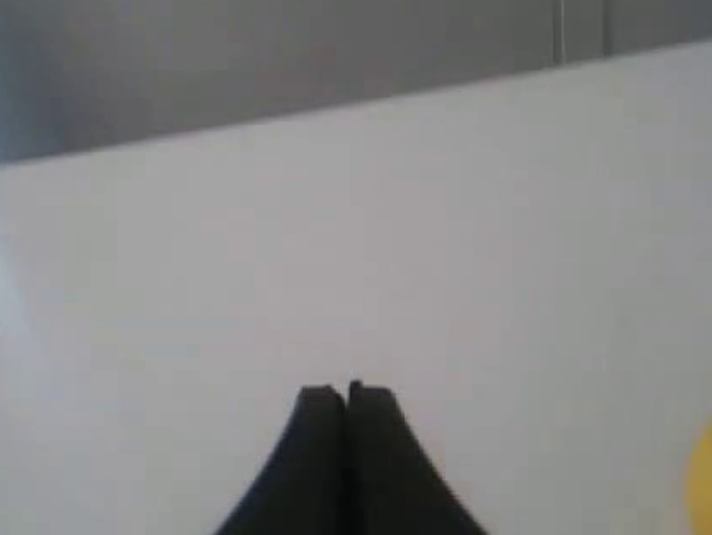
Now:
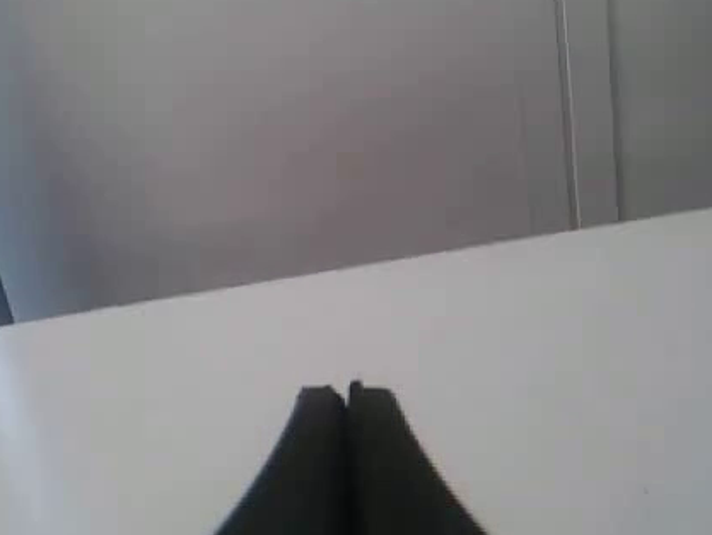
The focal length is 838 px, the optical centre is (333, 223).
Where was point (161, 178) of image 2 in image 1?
[130, 22]
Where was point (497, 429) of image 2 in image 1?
[477, 265]
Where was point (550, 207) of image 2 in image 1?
[537, 46]
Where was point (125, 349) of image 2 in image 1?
[101, 197]
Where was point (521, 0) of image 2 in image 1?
out of view
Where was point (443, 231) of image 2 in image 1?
[426, 73]
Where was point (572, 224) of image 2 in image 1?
[559, 63]
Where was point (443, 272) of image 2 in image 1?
[424, 113]
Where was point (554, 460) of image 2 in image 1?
[532, 292]
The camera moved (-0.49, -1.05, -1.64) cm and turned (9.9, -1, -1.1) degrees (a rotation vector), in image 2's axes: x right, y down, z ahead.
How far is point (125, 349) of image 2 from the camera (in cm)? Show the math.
Match in image 1: (101, 197)
Lens distortion: small
Without the rotation = (101, 197) rotated by (-9.9, 1, 1.1) degrees = (114, 338)
Shift in x = 114 - 125 = -11 px
Pixels from centre = 114 - 333 = -219 px
Depth = (focal length × move right - pixels from centre × move ahead) / shift = (838 × (-0.49) - (-219) × (-1.64)) / (-11) = (-410.62 - 359.16) / (-11) = -769.78 / (-11) = 70.0 cm
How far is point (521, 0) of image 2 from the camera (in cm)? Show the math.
Match in image 1: out of view, so can't triangulate
Depth by eye ≈ 95.4 cm
